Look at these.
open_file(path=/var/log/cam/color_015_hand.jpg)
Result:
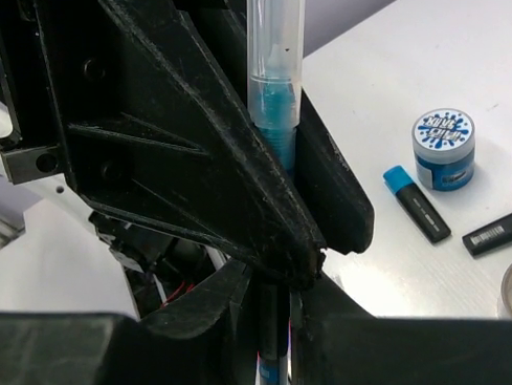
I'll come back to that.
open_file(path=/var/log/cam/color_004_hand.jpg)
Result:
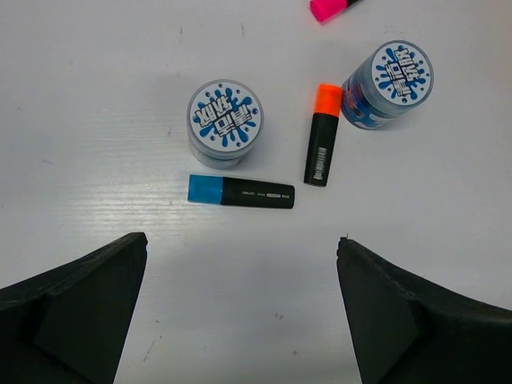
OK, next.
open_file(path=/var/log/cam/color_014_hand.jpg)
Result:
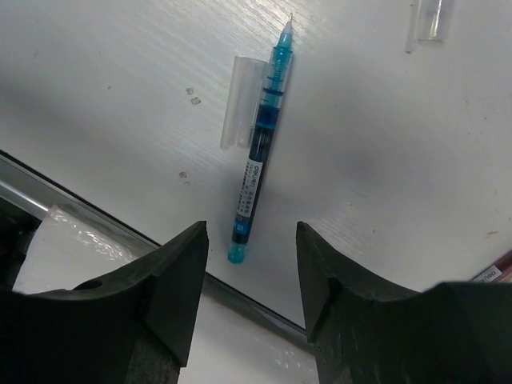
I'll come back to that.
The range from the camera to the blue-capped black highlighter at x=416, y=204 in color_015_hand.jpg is 44.0 centimetres.
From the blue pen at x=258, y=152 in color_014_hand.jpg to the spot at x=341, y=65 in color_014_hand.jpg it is 5.3 centimetres.
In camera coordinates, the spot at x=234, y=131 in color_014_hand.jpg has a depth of 15.2 centimetres.
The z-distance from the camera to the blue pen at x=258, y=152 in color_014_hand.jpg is 14.8 centimetres.
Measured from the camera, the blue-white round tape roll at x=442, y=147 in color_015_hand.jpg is 40.5 centimetres away.
